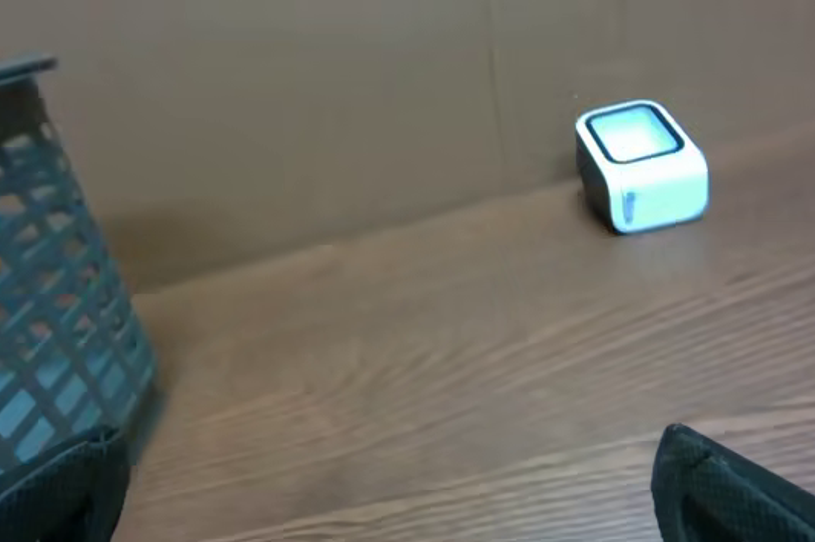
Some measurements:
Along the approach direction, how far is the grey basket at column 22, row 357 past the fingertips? 15.7 centimetres
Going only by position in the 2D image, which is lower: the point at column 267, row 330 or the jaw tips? The jaw tips
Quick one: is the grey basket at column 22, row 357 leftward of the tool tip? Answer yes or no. Yes
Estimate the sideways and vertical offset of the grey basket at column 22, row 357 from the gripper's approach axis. Left by 20.4 centimetres, down by 9.0 centimetres
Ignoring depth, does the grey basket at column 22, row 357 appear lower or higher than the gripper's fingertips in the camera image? Higher
